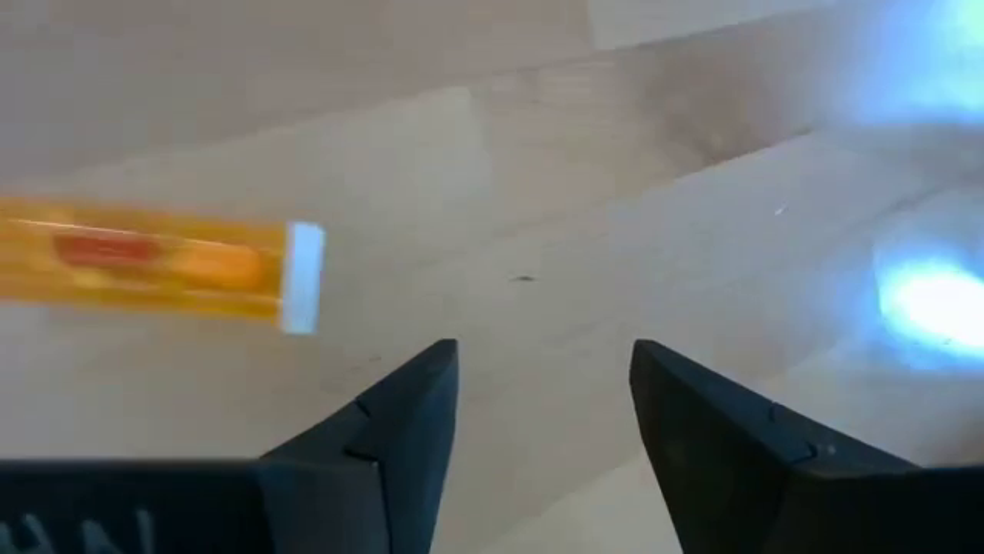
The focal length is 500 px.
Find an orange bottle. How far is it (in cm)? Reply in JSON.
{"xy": [156, 270], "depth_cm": 10.9}
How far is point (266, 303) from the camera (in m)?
0.122
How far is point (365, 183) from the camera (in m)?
0.134
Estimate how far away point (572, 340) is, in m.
0.171
